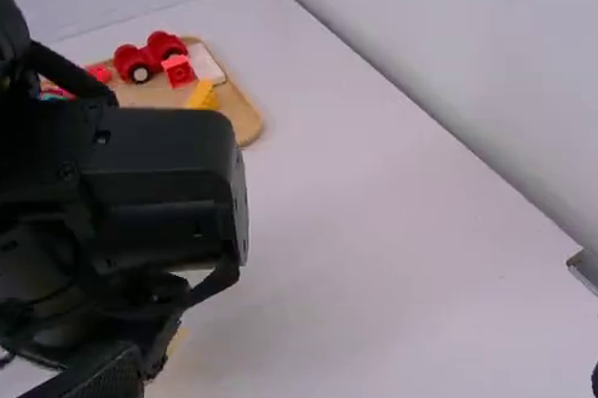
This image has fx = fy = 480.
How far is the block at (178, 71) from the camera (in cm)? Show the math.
Real size ≈ 3.8 cm
Opposite edges: (172, 55), (184, 83)
Size in pixels = √((184 − 172)² + (83 − 55)²) = 30 px
Depth = focal length × real size ÷ size in pixels = 480 × 3.8 ÷ 30 = 60.8 cm
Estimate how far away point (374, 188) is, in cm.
51.0
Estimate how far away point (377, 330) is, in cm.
40.1
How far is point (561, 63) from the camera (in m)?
0.417
